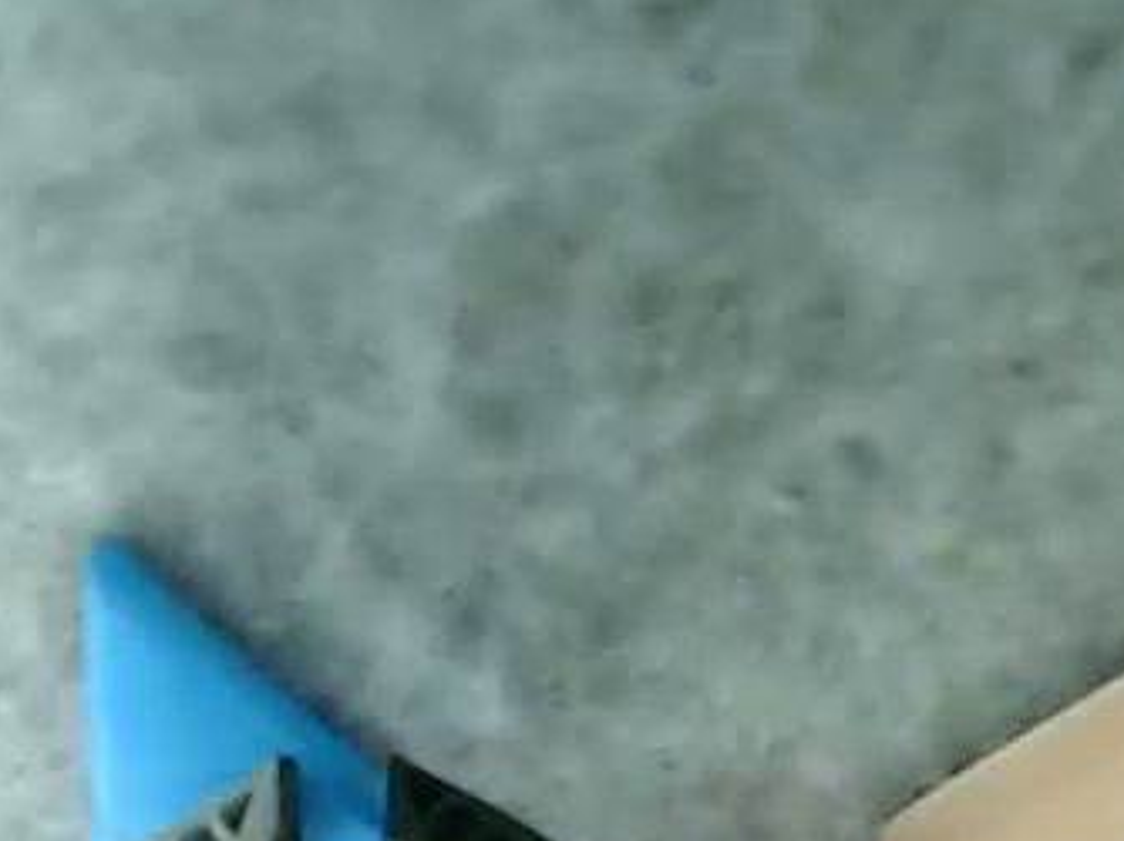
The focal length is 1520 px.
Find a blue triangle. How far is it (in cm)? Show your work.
Pixel: (186, 718)
Edges: (84, 697), (358, 748)
Size in pixels = sqrt((358 - 84)^2 + (748 - 697)^2) = 279 px
True size ≈ 2.2 cm
Depth = focal length * true size / size in pixels = 1520 * 2.2 / 279 = 12.0 cm
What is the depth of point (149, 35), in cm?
9.8
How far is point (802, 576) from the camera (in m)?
0.12
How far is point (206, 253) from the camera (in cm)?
10.6
